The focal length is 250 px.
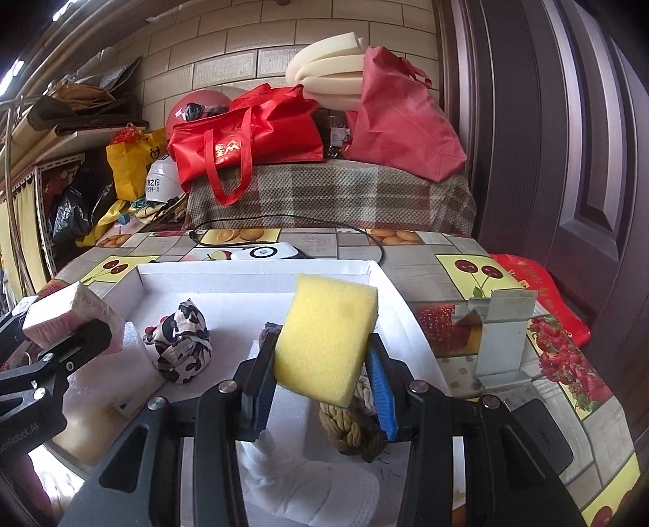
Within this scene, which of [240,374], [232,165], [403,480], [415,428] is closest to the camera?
[415,428]

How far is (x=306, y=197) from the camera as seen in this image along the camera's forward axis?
55.4cm

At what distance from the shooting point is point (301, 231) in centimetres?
46.2

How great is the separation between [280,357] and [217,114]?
29.28 inches

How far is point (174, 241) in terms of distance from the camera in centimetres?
43.8

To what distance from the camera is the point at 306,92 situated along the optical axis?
0.529 meters

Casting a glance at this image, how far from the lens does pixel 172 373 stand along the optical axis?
0.504 ft

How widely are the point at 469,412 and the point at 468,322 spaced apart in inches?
7.41

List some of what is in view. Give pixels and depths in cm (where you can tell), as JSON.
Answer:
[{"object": "knotted rope", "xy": [349, 434]}, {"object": "cow-print cloth ball", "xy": [181, 341], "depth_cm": 15.9}, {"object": "white sock", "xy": [321, 487]}, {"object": "dark door", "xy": [568, 142]}, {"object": "black cable", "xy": [284, 215]}, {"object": "yellow sponge", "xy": [329, 337], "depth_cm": 10.5}]

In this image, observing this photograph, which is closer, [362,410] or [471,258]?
[362,410]

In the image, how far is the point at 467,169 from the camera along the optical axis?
0.547m

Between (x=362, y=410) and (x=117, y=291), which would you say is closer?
(x=362, y=410)

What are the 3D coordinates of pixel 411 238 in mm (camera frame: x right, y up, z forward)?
(161, 65, 425)

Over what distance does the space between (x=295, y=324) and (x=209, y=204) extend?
1.930 ft

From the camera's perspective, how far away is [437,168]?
0.447 metres

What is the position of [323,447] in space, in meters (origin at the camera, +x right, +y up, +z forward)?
(0.001, -0.108, 0.130)

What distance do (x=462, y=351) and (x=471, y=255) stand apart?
23.1cm

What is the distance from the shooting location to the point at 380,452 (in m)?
0.114
